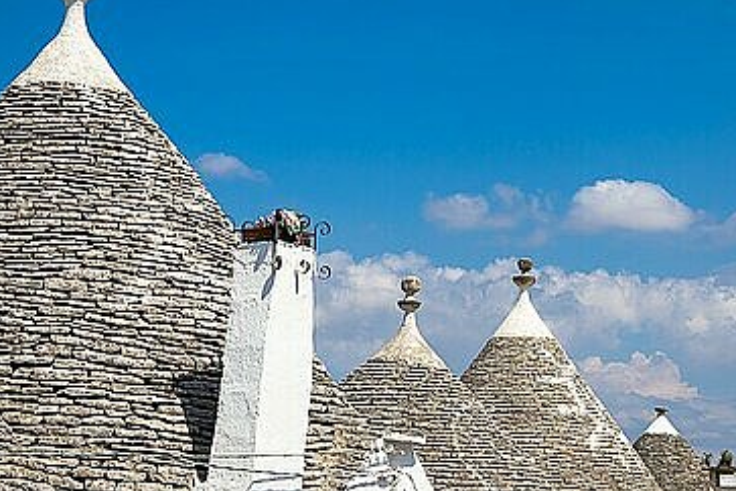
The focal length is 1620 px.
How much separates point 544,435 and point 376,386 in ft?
10.3

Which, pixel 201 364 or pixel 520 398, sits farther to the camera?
pixel 520 398

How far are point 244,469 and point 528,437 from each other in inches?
371

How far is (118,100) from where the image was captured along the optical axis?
15588 millimetres

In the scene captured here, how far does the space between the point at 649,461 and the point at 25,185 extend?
67.4 ft

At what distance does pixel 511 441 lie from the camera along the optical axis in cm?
2106

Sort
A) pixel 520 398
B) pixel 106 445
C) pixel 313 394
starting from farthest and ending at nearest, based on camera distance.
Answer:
1. pixel 520 398
2. pixel 313 394
3. pixel 106 445

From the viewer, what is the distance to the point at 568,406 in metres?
22.6

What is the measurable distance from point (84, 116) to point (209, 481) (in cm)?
408

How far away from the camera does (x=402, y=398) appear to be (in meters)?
19.6

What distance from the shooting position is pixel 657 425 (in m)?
33.6

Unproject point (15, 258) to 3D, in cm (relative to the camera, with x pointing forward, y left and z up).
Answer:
(1399, 301, -11)

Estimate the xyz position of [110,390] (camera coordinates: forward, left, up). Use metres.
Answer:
(13.17, 2.07, -1.16)

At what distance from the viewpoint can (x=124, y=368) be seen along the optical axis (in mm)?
13385

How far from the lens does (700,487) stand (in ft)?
104

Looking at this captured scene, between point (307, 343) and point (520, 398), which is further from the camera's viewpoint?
point (520, 398)

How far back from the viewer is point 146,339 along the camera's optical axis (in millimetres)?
13679

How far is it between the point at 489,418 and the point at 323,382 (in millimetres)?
5524

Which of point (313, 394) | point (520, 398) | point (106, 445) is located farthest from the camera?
point (520, 398)

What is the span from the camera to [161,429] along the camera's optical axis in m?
13.1

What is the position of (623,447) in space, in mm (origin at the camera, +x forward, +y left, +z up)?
(22585, -3568, -2819)

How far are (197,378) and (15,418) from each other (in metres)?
1.64
